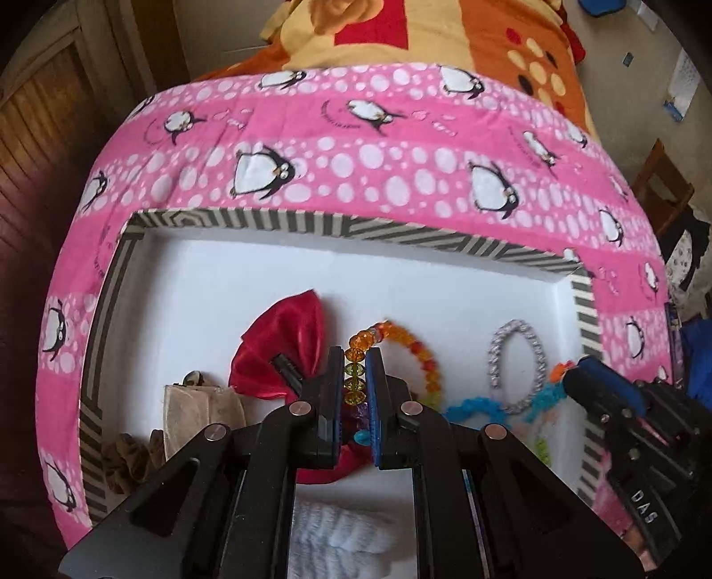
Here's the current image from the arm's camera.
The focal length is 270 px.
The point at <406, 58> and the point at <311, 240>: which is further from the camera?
point at <406, 58>
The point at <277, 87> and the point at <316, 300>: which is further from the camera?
point at <277, 87>
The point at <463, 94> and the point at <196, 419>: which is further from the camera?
point at <463, 94>
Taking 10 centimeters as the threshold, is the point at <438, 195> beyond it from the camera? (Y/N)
Y
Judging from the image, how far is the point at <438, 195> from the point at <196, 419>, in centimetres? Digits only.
21.3
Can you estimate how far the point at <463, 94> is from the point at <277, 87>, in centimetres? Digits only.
19.3
